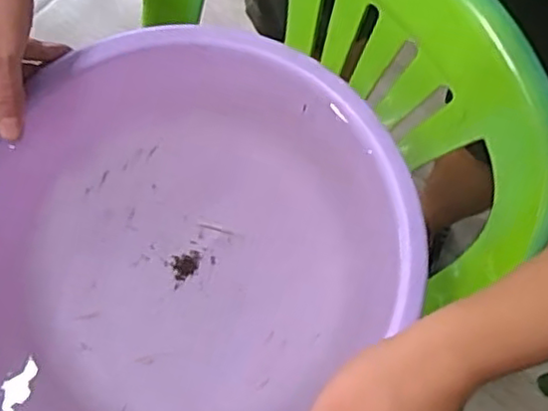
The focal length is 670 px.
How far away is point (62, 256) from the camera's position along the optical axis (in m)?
0.509

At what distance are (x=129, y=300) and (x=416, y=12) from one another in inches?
12.17

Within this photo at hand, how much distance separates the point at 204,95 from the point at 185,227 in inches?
4.19

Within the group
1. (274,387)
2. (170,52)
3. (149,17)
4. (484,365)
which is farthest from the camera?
(149,17)

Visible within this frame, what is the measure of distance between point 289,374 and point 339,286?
73 millimetres

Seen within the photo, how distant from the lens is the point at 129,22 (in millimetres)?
1422

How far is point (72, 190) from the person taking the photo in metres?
0.525

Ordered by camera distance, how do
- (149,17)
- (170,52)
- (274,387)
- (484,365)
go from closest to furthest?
(484,365)
(274,387)
(170,52)
(149,17)

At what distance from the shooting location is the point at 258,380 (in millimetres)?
482

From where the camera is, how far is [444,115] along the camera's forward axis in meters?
0.530

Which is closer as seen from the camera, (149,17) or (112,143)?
(112,143)

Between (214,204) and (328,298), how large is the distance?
0.380 ft

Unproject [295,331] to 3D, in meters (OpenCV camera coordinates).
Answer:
(0.016, 0.093, 0.490)

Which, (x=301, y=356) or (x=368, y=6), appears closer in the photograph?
(x=301, y=356)

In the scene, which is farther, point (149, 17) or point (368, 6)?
point (149, 17)

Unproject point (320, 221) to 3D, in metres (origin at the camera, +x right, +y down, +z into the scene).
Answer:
(0.035, 0.012, 0.506)

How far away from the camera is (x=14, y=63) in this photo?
414 millimetres

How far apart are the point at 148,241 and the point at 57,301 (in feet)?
0.266

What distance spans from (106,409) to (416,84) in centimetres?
34.2

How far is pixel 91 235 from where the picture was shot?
518 millimetres

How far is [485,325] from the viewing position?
1.209 ft

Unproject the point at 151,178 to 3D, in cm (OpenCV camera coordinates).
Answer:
(-9.8, -2.1, 53.1)

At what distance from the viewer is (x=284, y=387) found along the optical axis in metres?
0.476
